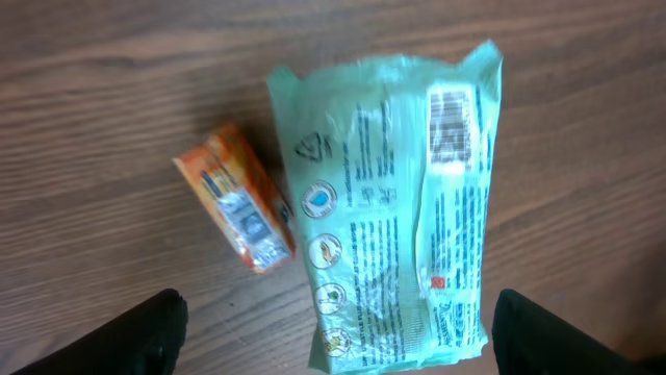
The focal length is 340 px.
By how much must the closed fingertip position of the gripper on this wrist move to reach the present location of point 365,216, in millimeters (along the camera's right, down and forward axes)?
(12, -24, 22)

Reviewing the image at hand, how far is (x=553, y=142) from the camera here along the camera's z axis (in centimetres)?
23.9

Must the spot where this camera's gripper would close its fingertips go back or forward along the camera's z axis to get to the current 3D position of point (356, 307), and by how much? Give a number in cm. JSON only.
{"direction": "forward", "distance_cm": 3.1}

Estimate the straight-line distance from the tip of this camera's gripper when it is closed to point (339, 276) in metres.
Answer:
0.027

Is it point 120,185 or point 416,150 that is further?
point 120,185

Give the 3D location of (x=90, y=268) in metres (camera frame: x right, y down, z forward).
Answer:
(-0.156, 0.051, 0.214)

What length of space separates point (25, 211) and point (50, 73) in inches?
3.29

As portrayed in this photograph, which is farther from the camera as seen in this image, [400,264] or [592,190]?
[592,190]

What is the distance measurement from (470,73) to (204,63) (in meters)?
0.143

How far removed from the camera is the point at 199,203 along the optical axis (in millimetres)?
213

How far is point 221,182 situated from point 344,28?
0.372 ft

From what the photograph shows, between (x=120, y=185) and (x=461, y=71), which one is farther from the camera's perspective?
(x=120, y=185)

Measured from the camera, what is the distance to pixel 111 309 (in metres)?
0.225

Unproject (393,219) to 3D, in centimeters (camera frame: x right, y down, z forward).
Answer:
(2.1, 1.1, 11.9)

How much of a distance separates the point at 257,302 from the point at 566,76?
0.264m

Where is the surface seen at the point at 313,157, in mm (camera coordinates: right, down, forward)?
(-7, -10, 110)

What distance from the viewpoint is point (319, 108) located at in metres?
0.109

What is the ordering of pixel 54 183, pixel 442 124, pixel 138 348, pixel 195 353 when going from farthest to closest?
pixel 195 353 → pixel 54 183 → pixel 442 124 → pixel 138 348

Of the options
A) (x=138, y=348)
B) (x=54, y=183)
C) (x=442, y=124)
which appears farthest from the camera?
(x=54, y=183)

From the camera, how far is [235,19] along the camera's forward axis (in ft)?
0.604

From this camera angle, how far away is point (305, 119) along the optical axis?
0.108 metres

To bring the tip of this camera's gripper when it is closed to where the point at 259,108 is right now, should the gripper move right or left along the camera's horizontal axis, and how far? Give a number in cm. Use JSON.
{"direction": "left", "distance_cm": 4.3}

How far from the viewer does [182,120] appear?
19.6 cm

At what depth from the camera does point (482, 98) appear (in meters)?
0.113

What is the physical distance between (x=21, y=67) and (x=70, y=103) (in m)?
0.026

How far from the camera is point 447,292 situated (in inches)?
5.12

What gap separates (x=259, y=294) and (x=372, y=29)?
7.43 inches
